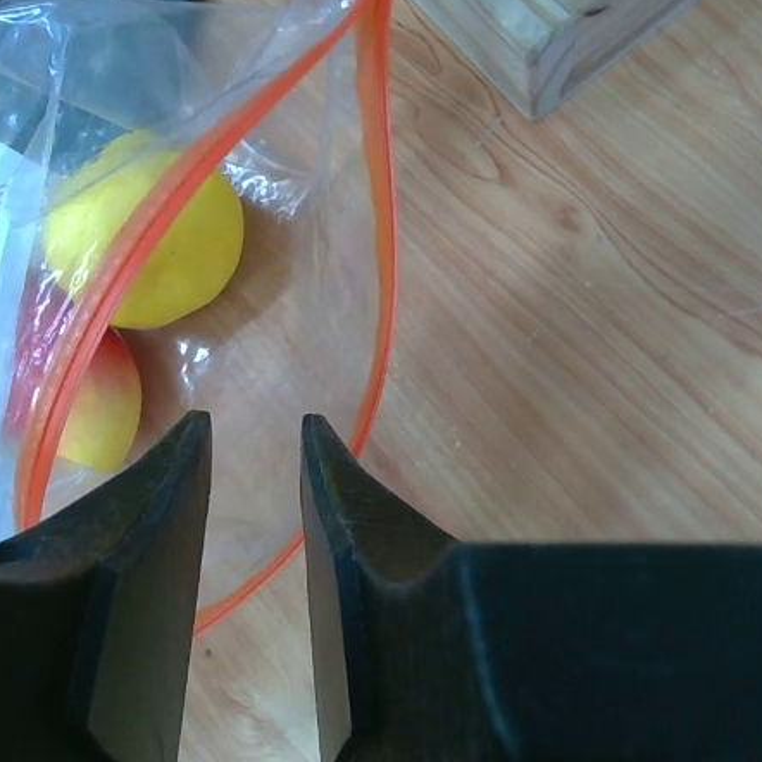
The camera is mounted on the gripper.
If the robot picked up the yellow fruit at (190, 266) and carried it over to the bag at (33, 116), would it move up or down in the image?
up
Would the gripper fingertips overshoot the bag at (33, 116) given a forward move of 3.3 cm? Return a boolean.
false
Which horizontal direction does the yellow fruit at (190, 266) take toward the bag at (33, 116) in this image, right or left?
left
